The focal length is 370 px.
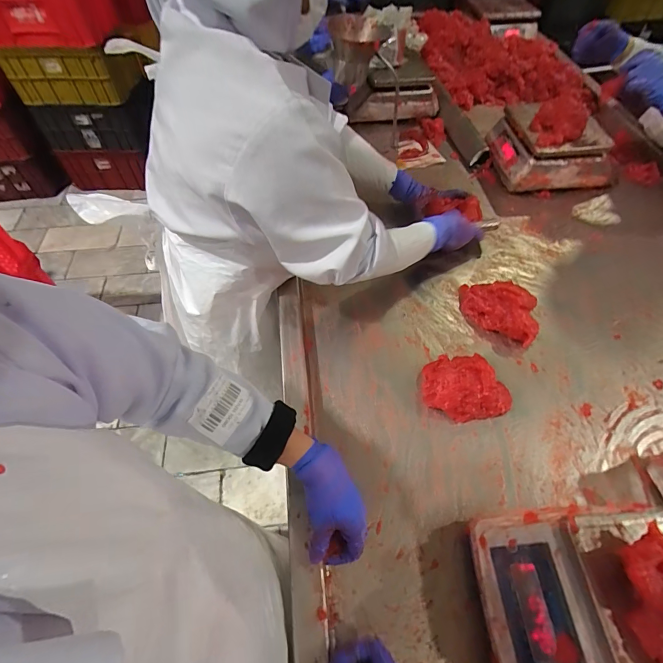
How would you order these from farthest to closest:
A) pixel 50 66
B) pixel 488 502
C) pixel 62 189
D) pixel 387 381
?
pixel 62 189
pixel 50 66
pixel 387 381
pixel 488 502

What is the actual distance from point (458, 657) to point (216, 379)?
0.43m

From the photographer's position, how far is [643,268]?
30.94 inches

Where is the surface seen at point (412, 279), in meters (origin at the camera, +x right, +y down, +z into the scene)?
(0.169, -0.109, 0.772)

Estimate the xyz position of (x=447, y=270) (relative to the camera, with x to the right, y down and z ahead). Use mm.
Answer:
(246, -130, 782)

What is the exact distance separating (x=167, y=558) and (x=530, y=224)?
93.5 cm

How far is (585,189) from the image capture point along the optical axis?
908 mm

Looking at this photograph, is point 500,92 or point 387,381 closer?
point 387,381

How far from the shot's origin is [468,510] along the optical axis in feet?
1.71

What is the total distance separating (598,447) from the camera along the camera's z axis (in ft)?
1.92

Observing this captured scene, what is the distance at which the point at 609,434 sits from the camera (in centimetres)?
59.6

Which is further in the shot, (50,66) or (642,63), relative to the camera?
(50,66)

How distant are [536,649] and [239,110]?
657 mm

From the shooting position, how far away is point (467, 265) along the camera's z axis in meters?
0.79

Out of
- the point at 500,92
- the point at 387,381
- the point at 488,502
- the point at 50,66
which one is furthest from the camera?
the point at 50,66

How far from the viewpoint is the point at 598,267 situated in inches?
31.35

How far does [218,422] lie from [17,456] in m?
0.24

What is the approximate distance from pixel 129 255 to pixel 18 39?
3.715 feet

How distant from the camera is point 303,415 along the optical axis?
1.800 ft

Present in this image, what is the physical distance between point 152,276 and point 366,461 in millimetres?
1809

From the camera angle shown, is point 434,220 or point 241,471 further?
point 241,471

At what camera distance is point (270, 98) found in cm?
40.0

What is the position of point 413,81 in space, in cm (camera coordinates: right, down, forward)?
(22.3, -68.2, 100.4)
